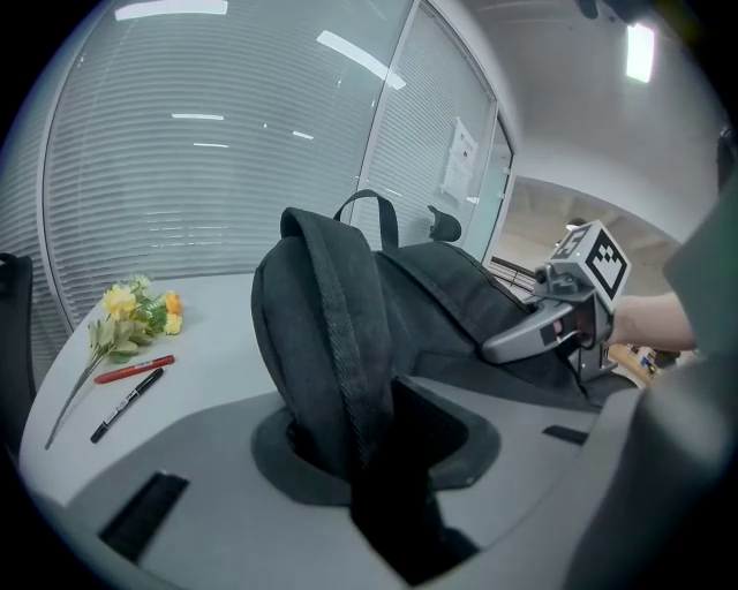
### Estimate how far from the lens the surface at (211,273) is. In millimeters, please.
417 mm

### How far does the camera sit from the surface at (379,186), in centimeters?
65.1 cm

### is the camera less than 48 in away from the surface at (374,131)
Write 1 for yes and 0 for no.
1

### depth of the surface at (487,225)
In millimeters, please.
1664 mm

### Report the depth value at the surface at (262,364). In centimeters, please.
21.9 cm

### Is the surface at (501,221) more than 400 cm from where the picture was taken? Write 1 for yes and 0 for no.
0

